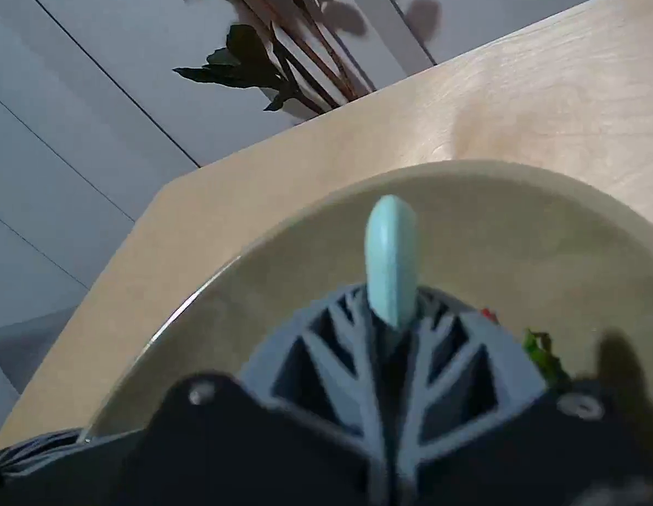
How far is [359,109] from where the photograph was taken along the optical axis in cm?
47.1

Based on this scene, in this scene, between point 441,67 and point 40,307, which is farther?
point 40,307

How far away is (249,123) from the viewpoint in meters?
2.157

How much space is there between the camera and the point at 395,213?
4.07 inches

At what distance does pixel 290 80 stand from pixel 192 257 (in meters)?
1.053

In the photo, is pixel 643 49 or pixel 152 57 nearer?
pixel 643 49

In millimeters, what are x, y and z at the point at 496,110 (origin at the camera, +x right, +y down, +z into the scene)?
(111, -90, 335)

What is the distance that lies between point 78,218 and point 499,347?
8.470 ft

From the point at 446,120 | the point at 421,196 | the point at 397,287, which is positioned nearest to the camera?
the point at 397,287

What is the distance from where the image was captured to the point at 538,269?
154 mm

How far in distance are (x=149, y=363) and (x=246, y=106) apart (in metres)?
1.986

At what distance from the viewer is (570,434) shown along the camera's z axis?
72mm

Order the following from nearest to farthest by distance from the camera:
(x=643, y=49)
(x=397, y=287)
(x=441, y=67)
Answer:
(x=397, y=287) < (x=643, y=49) < (x=441, y=67)

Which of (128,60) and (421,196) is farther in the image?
(128,60)

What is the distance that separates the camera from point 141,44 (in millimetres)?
2017

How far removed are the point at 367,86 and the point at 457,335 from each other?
158.8 cm

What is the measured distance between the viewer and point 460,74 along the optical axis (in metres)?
0.396

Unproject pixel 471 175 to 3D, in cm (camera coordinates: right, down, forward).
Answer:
(4.3, -2.2, 15.7)

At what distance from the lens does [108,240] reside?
2.500 meters

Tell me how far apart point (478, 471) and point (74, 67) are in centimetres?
245.1

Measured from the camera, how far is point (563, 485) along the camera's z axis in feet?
0.214

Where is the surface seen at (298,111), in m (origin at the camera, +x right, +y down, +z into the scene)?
(-0.104, -0.466, 1.794)

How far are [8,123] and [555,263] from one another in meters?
2.587
